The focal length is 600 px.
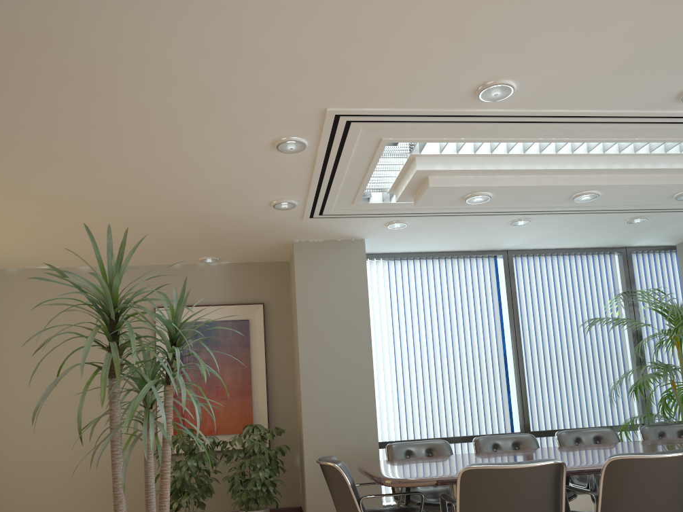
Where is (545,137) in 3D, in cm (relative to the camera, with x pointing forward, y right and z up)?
(439, 145, 84)

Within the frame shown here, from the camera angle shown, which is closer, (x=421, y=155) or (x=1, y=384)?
(x=421, y=155)

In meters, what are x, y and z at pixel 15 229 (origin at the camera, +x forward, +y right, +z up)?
(5.66, -3.05, 0.24)

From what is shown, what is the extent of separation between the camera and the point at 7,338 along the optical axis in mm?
6824

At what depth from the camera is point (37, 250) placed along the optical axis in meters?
6.35

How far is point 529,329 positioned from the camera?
7.48m

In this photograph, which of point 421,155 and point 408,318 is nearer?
point 421,155

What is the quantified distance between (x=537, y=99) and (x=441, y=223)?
8.32ft

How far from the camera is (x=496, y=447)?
5629mm

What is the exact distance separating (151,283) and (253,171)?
3157 millimetres

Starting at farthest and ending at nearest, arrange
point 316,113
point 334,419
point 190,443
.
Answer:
point 334,419
point 190,443
point 316,113

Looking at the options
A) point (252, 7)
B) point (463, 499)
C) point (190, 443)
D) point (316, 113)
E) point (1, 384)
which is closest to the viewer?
point (252, 7)

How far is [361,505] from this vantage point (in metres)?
3.93

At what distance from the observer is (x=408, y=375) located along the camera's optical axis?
716 centimetres

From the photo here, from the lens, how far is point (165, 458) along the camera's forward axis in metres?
2.39

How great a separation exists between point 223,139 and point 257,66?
0.91 m

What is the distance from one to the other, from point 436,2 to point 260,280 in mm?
4939

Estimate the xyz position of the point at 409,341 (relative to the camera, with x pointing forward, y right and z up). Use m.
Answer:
(7.25, 0.83, -1.04)

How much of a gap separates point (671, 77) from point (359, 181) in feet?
7.49

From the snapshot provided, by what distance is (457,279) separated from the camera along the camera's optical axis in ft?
24.8

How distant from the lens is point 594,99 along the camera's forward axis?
3879 millimetres

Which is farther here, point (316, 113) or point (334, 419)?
point (334, 419)

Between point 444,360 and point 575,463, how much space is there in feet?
10.8
